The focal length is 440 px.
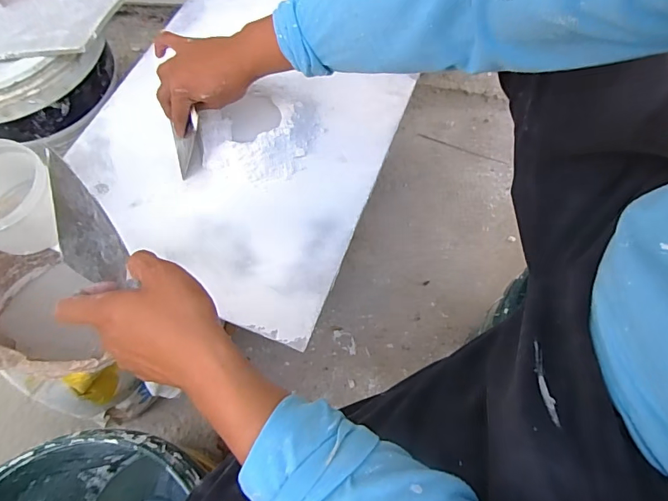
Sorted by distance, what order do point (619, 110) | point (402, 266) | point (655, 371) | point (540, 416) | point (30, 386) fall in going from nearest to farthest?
point (655, 371)
point (540, 416)
point (619, 110)
point (30, 386)
point (402, 266)

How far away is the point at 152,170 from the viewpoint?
0.602 m

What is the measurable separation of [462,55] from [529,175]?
202mm

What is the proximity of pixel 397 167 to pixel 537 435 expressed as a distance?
76.6 centimetres

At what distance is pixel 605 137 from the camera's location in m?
0.441

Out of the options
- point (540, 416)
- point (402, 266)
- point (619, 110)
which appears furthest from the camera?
point (402, 266)

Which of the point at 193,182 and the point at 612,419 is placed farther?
the point at 193,182

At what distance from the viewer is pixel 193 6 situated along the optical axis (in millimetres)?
724

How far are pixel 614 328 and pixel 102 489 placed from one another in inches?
30.86

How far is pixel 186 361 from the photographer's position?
300 millimetres

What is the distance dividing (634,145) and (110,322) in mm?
490

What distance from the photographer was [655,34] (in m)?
0.271

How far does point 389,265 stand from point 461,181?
0.881 feet

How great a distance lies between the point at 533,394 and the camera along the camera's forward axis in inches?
12.17

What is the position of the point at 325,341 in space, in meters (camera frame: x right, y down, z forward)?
(-0.016, 0.176, 0.852)

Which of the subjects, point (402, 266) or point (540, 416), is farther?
point (402, 266)

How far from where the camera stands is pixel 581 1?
266 millimetres

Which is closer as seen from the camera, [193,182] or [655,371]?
[655,371]

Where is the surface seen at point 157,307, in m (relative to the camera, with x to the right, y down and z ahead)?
(-0.125, 0.040, 0.312)

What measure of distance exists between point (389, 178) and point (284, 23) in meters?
0.577

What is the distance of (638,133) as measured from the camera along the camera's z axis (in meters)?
0.428

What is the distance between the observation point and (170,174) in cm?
59.8

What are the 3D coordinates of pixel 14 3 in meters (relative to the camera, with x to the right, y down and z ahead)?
(-0.471, -0.366, 0.639)
